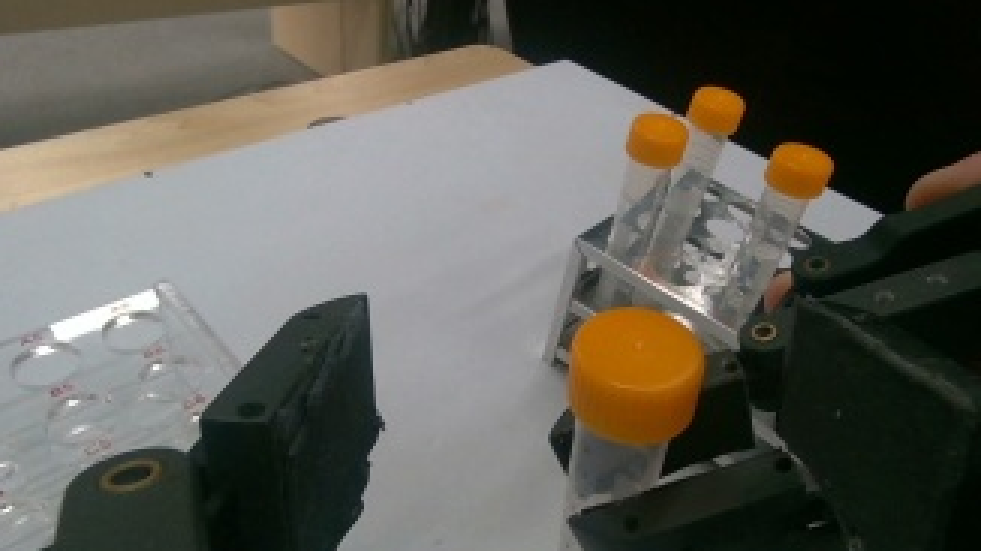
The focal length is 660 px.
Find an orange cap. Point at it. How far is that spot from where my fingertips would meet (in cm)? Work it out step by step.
Where the fingertips would meet: pixel (569, 343), depth ≈ 11.2 cm
Orange cap: pixel (636, 365), depth ≈ 10.2 cm
Forward = object depth − fingertip depth = 10.2 − 11.2 = -1.0 cm
Right of the fingertips ≈ 1.0 cm
Down from the fingertips ≈ 0.3 cm
Straight-line distance = √(forward² + right² + down²) = √((-1.0)² + 1.0² + 0.3²) = 1.4 cm
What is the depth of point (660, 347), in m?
0.104
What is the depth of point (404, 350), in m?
0.310
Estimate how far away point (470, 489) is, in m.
0.261
